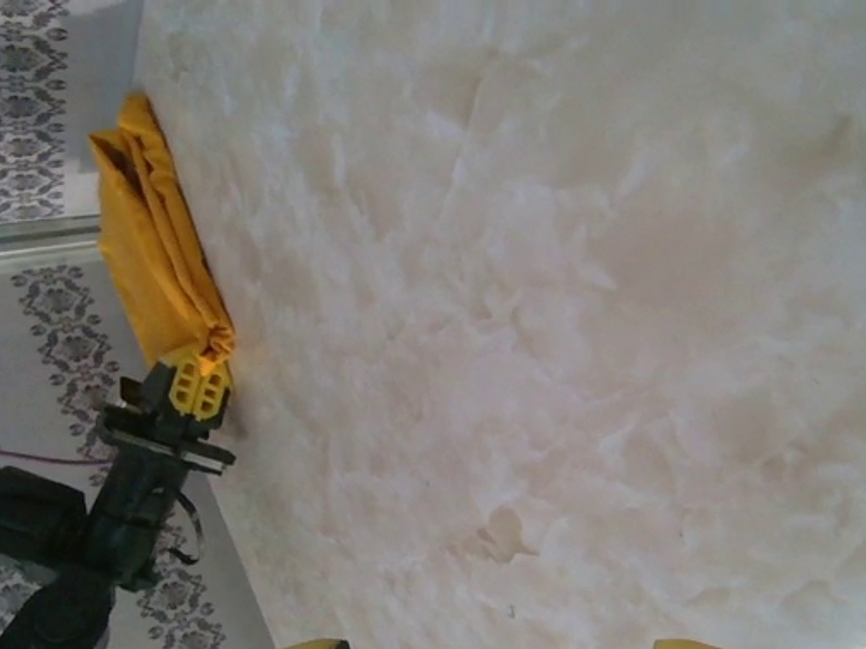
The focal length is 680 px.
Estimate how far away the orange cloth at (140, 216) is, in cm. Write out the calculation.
Real span ≈ 17.1 cm
Edges: (109, 130), (187, 344)
Span in the image = √((187 - 109)² + (344 - 130)²) = 228 px
Distance = focal length × real span / span in the image = 680 × 17.1 / 228 = 51.0 cm
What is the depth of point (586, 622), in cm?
29.4
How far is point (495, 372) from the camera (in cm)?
28.9
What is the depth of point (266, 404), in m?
0.52
